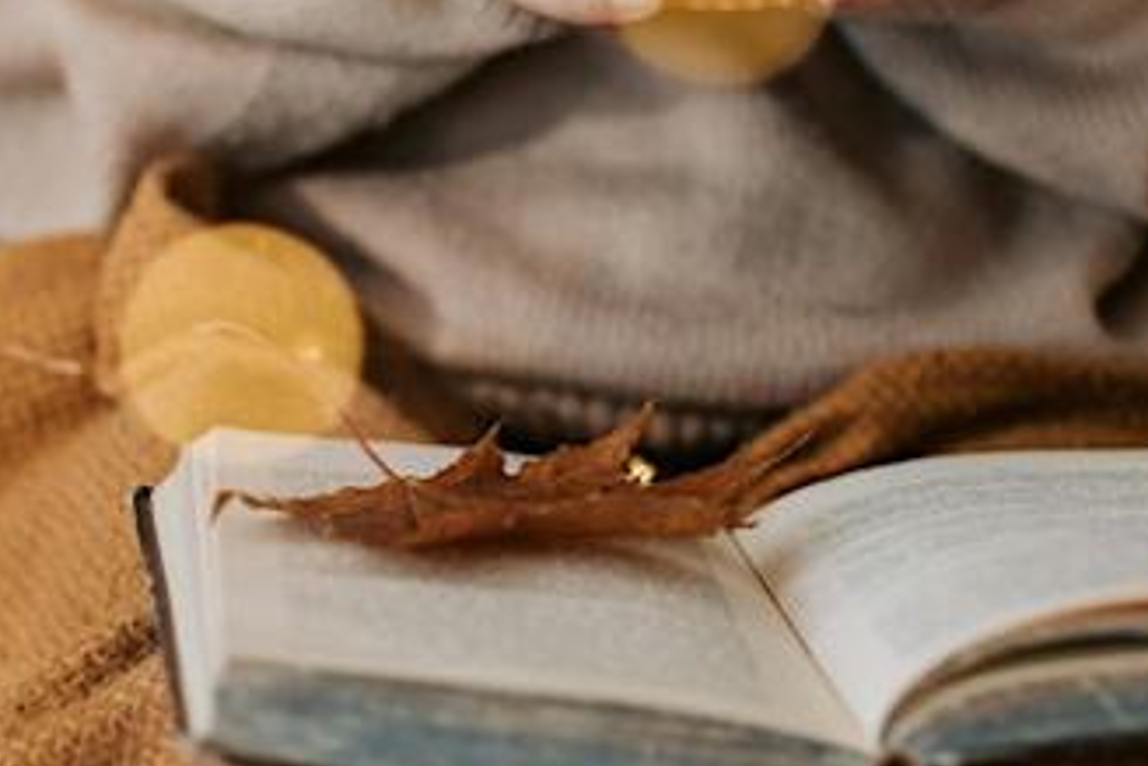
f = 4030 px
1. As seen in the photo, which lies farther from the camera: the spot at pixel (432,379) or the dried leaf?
Probably the spot at pixel (432,379).
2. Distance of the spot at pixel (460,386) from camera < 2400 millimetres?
yes
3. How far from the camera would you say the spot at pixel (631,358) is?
About 1023 millimetres from the camera.
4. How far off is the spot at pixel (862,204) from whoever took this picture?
About 1036 millimetres.
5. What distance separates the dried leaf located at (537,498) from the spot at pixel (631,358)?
Approximately 193 millimetres.
